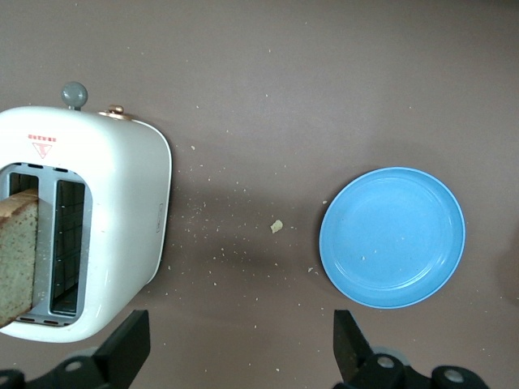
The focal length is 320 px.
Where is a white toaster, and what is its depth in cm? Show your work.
Position in the image: (122, 186)
Edge pixels: (86, 113), (86, 338)
Size in pixels = 338 - 113 = 225 px
Actual size ≈ 21.0 cm
Distance = focal length · actual size / size in pixels = 320 · 21.0 / 225 = 29.9 cm
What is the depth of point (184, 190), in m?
0.438
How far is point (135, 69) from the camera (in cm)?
41.4
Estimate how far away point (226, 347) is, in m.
0.475
